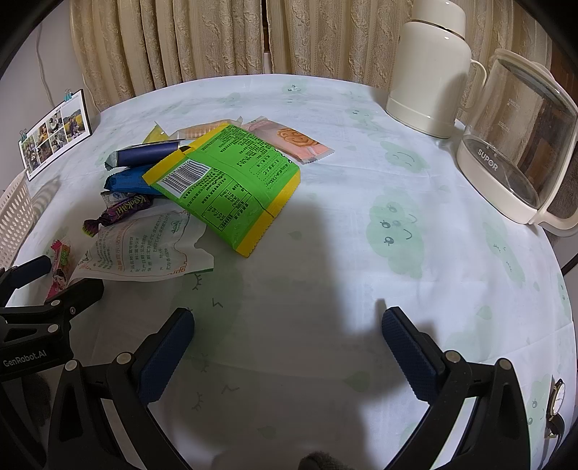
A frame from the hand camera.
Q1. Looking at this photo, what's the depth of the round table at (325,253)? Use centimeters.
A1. ~13.4 centimeters

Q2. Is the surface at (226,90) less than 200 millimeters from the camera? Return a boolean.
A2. False

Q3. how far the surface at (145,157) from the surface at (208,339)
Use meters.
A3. ~0.156 meters

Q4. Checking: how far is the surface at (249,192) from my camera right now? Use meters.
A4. ~0.141 meters

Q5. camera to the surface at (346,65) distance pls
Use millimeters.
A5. ~597 millimeters

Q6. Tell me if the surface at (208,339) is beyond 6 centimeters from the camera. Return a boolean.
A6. True

